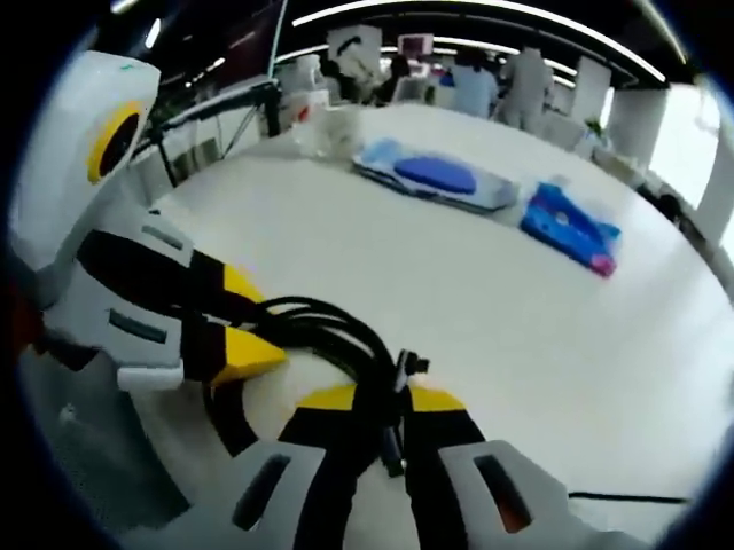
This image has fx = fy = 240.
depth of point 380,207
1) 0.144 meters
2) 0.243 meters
2) 0.243 meters

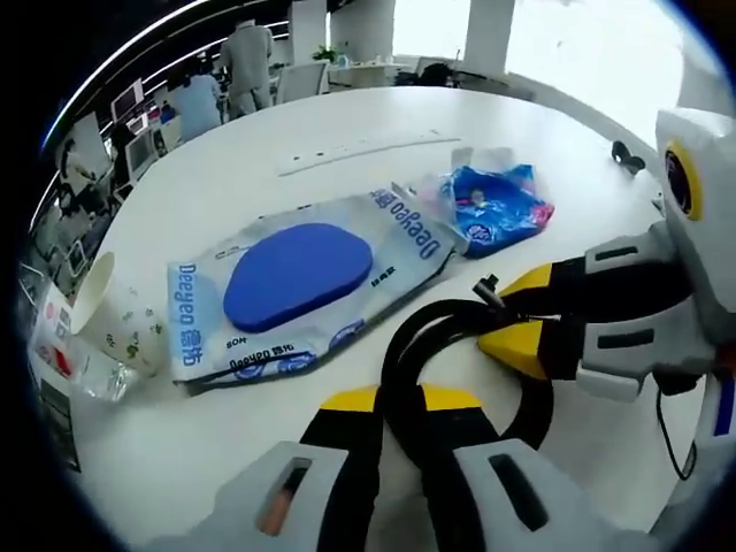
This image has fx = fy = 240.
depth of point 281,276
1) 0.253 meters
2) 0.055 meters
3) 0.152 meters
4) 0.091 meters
3) 0.152 meters

